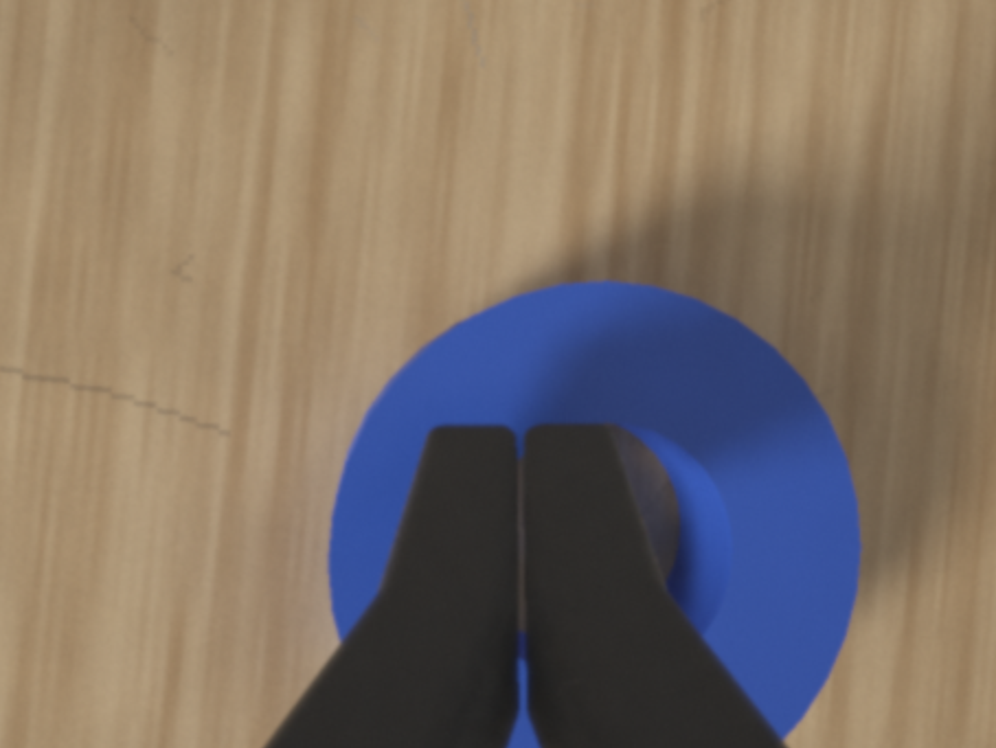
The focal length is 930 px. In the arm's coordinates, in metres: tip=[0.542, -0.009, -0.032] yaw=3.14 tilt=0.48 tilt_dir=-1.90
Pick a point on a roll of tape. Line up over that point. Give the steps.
Roll of tape: pixel (722, 470)
Where the gripper would land: (487, 464)
Offset right in the image ~ 0.027 m
Offset up in the image ~ 0.000 m
Image right, in the arm's axes = (cos(yaw), sin(yaw)) = (cos(3.14), sin(3.14)) = (-1.000, 0.002)
Image up, in the arm's axes = (-sin(yaw), cos(yaw)) = (-0.002, -1.000)
Move = offset right * image right + offset up * image up = 0.027 * (-1.000, 0.002) + 0.000 * (-0.002, -1.000) = (-0.027, 0.000) m
Target = tip + move = (0.542, -0.009) + (-0.027, 0.000) = (0.515, -0.009) m
Distance to move = sqrt((-0.027)**2 + 0.000**2) = 0.027 m
Already lined up (within 0.02 m)? 0.027 >= 0.02, so no
